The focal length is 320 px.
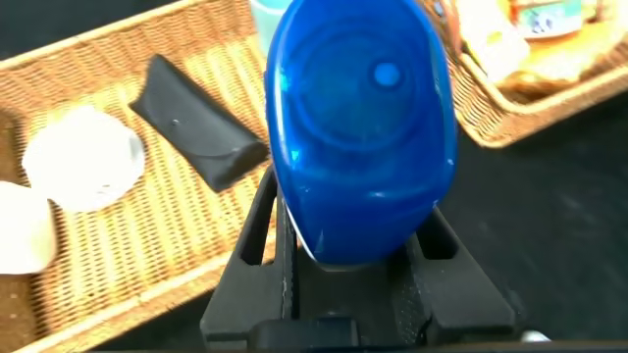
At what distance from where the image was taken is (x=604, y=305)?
0.278m

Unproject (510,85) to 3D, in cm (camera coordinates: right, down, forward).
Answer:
(22.0, -9.7, 34.1)

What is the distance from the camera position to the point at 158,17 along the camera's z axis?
360 millimetres

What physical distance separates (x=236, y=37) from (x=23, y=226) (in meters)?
0.313

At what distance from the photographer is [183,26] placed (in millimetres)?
382

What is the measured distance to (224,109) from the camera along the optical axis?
0.345m

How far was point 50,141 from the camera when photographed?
32.5cm

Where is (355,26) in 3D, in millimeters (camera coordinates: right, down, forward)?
(9, -26, 56)

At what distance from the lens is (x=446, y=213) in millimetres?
320

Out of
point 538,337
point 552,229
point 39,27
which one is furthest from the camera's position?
point 39,27

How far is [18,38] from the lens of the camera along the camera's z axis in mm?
440

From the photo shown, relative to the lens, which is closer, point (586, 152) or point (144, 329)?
point (144, 329)

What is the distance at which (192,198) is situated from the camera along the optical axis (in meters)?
0.337

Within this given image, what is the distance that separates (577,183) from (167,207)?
1.418ft

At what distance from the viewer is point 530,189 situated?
0.328 metres

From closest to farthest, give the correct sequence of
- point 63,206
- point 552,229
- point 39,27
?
point 552,229 < point 63,206 < point 39,27

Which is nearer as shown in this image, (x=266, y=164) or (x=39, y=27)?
(x=266, y=164)

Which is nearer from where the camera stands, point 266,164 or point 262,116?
point 266,164

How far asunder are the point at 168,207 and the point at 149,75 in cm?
15.2

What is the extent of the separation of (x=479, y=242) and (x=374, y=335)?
13.5 centimetres

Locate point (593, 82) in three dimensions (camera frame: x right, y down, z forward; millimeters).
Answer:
(278, -90, 306)

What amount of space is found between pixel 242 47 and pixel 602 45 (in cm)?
40.5

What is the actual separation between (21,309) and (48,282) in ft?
0.092
